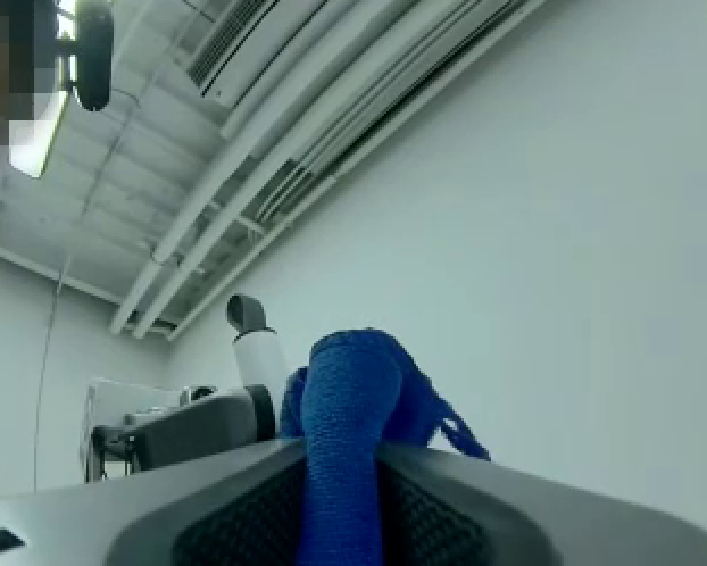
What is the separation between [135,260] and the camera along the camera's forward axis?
2307mm

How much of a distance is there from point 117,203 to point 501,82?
226.8cm

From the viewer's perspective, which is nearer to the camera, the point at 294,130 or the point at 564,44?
the point at 564,44

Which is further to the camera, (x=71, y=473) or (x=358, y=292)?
(x=71, y=473)

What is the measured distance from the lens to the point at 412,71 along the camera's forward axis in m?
1.40

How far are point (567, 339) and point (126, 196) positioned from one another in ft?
7.81

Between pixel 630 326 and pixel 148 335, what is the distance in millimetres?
3013

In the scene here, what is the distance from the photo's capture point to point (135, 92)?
144.3 centimetres

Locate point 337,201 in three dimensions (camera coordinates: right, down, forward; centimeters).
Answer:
(-7.8, -40.2, 165.1)

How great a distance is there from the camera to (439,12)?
1.12 meters

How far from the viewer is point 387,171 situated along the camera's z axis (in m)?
1.47

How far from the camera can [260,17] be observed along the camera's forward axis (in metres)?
1.12

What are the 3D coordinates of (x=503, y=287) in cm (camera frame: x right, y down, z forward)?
(42.8, 1.4, 93.5)

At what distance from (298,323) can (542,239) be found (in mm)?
1045

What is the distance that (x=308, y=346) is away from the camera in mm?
1426

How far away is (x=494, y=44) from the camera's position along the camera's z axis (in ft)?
4.22

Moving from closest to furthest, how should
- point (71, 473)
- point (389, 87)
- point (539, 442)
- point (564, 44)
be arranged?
1. point (539, 442)
2. point (564, 44)
3. point (389, 87)
4. point (71, 473)

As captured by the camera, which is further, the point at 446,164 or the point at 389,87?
the point at 389,87

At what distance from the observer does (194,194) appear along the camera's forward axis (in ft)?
5.35

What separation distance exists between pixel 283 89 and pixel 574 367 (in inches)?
55.59

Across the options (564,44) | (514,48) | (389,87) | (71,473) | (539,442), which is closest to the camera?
(539,442)

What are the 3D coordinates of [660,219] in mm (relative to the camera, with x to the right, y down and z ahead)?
(759, -152, 678)

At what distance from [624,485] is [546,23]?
5.349 ft
